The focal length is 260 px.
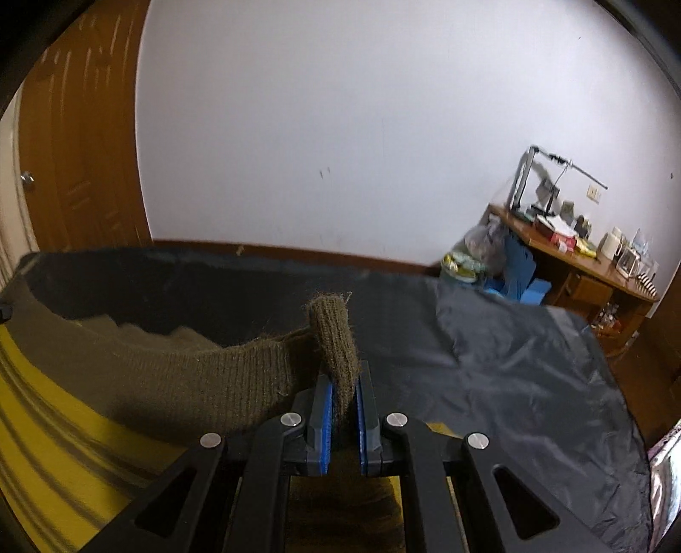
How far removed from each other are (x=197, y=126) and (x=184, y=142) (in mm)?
117

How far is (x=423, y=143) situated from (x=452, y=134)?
0.584 feet

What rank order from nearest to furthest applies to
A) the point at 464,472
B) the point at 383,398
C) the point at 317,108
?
1. the point at 464,472
2. the point at 383,398
3. the point at 317,108

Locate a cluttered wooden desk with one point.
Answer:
(574, 255)

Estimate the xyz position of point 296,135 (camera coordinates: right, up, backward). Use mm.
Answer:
(-230, 765, -1132)

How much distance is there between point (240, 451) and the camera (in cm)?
6.3

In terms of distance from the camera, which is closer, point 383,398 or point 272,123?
point 383,398

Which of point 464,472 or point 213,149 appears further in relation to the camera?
point 213,149

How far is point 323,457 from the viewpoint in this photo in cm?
6.3

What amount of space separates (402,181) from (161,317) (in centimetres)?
133.6

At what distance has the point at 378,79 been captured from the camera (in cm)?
96.7

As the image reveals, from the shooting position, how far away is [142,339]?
193 mm

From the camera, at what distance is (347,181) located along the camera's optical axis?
1296mm

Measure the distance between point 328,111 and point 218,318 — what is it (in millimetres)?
1219

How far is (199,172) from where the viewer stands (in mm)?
1192

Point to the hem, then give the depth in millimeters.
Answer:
(204,374), 120 millimeters

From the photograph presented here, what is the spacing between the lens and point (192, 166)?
1.164 m

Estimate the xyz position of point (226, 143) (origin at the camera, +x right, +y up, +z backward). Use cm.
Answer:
(-60.1, 75.7, -111.6)

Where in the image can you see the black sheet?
[510, 362]

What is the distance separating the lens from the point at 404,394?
7.78 inches
